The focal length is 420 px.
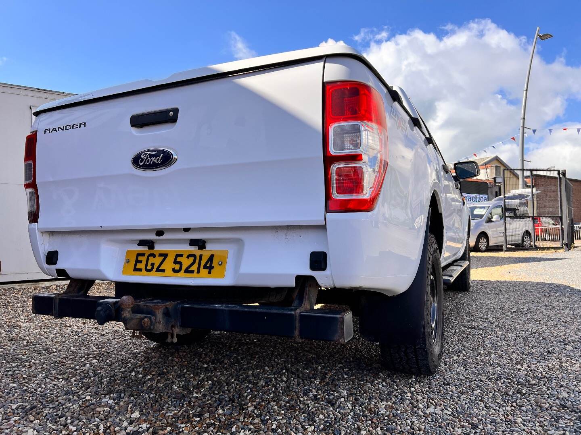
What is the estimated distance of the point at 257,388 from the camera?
8.38 feet

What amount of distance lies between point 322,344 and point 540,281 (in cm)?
538

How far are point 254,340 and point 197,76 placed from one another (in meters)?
2.20

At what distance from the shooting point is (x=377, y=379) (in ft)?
8.70

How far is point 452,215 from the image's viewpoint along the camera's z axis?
4168mm

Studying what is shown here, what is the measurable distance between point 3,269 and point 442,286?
592 cm

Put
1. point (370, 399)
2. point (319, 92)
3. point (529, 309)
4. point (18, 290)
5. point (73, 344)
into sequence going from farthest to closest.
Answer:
point (18, 290) → point (529, 309) → point (73, 344) → point (370, 399) → point (319, 92)

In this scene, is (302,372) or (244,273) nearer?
(244,273)

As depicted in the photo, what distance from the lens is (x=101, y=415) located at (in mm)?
2264

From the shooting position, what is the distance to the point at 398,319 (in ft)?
7.48

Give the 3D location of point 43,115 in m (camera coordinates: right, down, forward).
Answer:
(-1.58, -0.65, 2.71)

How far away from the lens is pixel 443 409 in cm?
230

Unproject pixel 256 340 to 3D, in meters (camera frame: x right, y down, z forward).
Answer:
(-0.29, 1.03, 3.53)

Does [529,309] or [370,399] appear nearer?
[370,399]

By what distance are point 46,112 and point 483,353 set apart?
3556mm

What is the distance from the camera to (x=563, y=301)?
541 centimetres

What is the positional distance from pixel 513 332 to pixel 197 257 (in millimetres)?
3199

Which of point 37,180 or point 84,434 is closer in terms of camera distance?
point 84,434

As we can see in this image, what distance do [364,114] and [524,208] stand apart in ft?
46.0

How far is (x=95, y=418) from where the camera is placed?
7.31ft

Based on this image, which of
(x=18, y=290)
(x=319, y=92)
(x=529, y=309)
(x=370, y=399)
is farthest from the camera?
(x=18, y=290)

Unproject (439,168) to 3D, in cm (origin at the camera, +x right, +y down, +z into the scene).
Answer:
(131, -43, 370)

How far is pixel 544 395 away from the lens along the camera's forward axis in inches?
99.1
